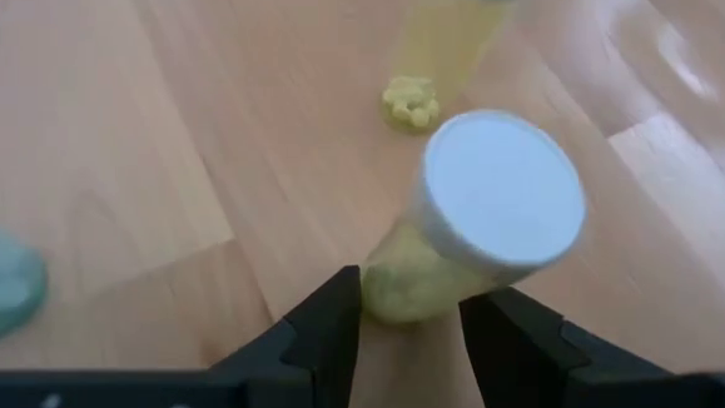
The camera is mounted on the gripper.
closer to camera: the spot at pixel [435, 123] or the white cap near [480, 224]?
the white cap near [480, 224]

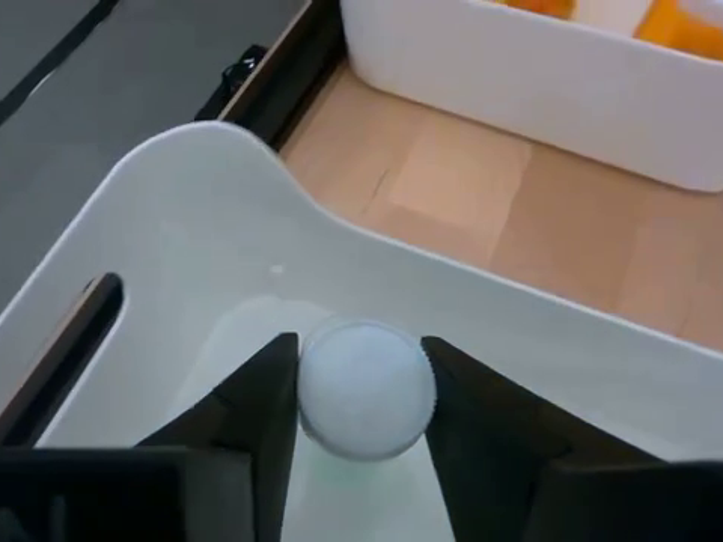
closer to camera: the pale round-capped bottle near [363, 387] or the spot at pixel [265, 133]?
the pale round-capped bottle near [363, 387]

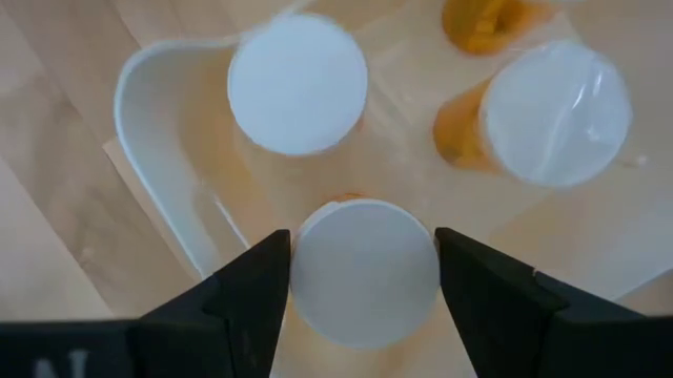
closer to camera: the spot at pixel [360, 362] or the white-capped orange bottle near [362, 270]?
the white-capped orange bottle near [362, 270]

